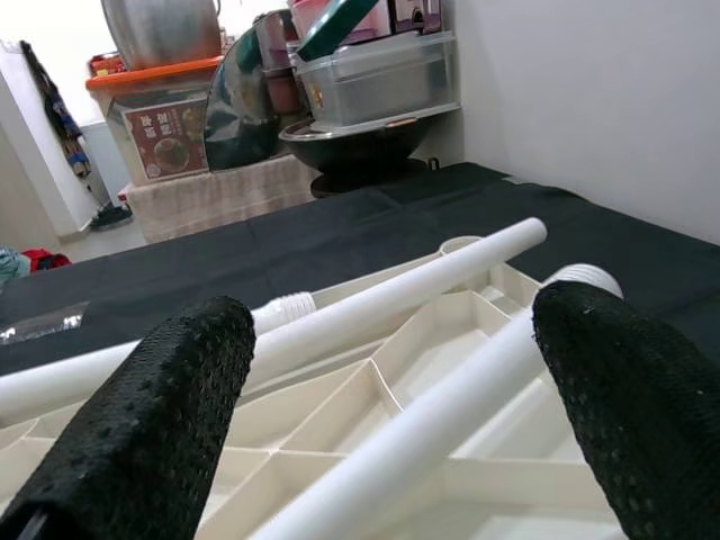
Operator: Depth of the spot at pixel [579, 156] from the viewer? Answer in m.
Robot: 0.587m
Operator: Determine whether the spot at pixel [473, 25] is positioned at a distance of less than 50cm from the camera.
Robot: no
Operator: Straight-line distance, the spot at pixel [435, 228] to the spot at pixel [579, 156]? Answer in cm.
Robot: 21.2cm
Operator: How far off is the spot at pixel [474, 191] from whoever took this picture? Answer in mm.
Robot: 679mm
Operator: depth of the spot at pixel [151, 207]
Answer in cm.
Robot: 107.2cm
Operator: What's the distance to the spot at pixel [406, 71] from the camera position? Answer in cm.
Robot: 80.9cm
